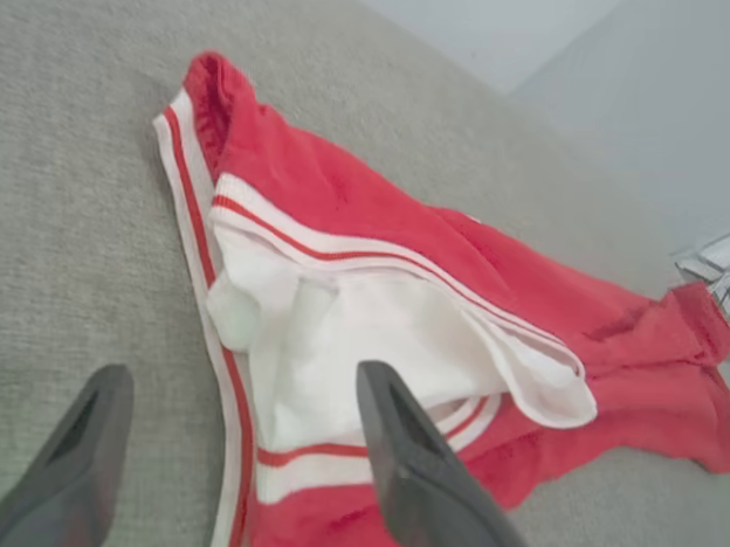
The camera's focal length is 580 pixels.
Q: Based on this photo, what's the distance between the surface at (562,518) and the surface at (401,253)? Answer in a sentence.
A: The distance separating the surface at (562,518) and the surface at (401,253) is roughly 15.7cm.
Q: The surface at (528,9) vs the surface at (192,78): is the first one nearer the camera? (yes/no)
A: no
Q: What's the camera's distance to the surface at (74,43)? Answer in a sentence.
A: From where the picture was taken, the surface at (74,43) is about 17.9cm away.
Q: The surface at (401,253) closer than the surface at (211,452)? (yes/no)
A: no
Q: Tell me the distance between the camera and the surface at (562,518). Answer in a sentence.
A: The estimated depth of the surface at (562,518) from the camera is 27.6cm.
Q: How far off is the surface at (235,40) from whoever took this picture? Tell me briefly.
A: Measured from the camera, the surface at (235,40) is 24.8cm away.
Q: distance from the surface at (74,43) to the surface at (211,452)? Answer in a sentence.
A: The direct distance between the surface at (74,43) and the surface at (211,452) works out to 14.3cm.
